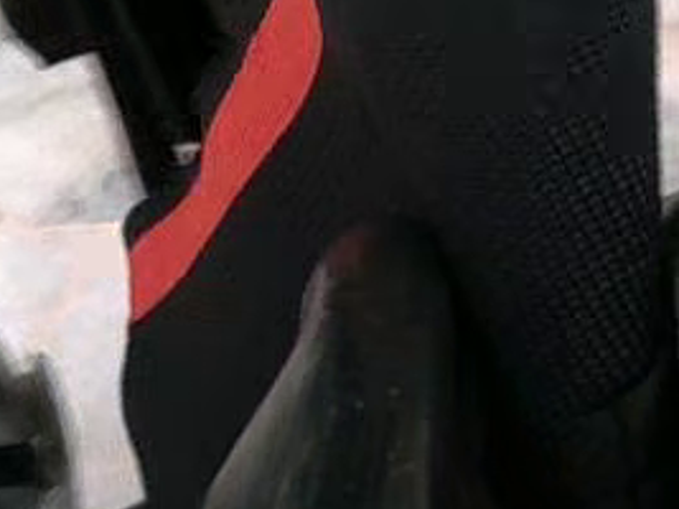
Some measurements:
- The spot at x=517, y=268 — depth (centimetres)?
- Looking through the camera, the spot at x=517, y=268 is about 7.3 centimetres away.
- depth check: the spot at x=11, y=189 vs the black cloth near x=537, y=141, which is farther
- For the spot at x=11, y=189 versus the black cloth near x=537, y=141, the deeper object is the spot at x=11, y=189.
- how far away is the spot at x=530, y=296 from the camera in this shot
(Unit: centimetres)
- From the lens, the spot at x=530, y=296 is about 7.3 centimetres away.
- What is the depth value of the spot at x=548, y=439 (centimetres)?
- Measured from the camera, the spot at x=548, y=439 is 7.4 centimetres away.
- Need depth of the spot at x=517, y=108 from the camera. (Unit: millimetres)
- Seen from the camera, the spot at x=517, y=108 lies at a depth of 72 millimetres.
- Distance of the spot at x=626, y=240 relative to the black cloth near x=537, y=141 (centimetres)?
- distance from the black cloth near x=537, y=141 to the spot at x=626, y=240 is roughly 1.0 centimetres
